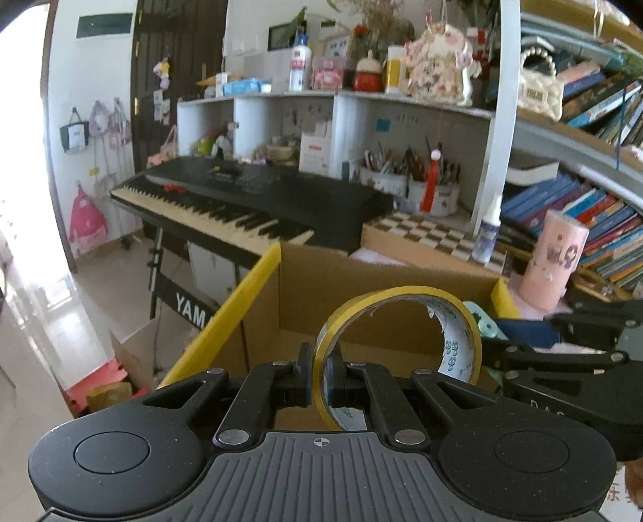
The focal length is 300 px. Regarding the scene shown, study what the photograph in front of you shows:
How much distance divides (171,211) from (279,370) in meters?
0.71

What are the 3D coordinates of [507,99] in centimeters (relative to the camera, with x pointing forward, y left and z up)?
(40.6, -34.0, 32.8)

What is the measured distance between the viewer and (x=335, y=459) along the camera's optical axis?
2.08 inches

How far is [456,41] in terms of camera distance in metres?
0.40

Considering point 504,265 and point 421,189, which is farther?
point 421,189

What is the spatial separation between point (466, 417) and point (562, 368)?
7.6 centimetres

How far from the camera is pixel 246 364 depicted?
0.26 metres

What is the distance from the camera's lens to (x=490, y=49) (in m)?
0.41

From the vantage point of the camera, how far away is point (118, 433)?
5.2cm

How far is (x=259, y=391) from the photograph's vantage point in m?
0.08

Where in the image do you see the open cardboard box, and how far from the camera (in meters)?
(361,281), 0.298 meters

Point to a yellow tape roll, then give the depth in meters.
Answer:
(402, 333), 0.322 meters

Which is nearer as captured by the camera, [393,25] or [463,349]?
[463,349]

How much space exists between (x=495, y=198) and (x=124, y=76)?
2462 mm

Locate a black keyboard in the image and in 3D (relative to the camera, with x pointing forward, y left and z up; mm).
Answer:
[249, 200], at (672, 173, 178)

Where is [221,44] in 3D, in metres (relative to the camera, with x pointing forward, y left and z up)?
(1.031, 0.477, 1.088)

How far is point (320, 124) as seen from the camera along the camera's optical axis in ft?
2.72

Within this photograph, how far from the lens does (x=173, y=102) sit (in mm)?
1370

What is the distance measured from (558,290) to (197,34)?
5.933ft

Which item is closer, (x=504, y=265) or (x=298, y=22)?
(x=504, y=265)
